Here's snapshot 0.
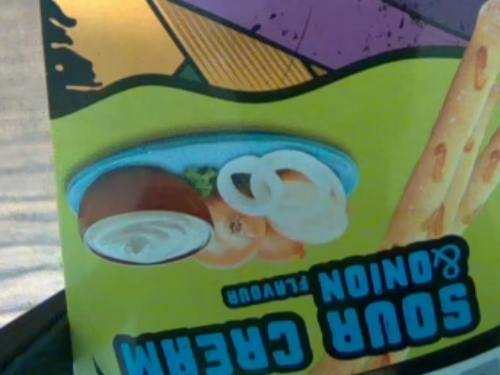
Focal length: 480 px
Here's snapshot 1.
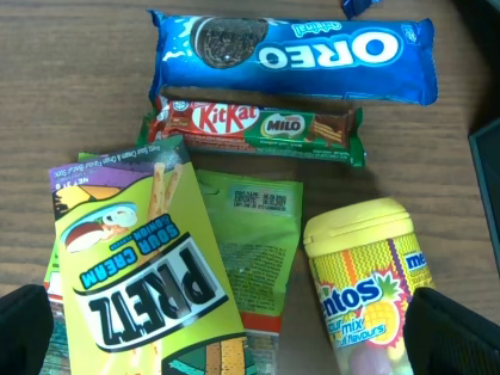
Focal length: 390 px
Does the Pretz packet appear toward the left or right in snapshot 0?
right
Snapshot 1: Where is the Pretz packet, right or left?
left
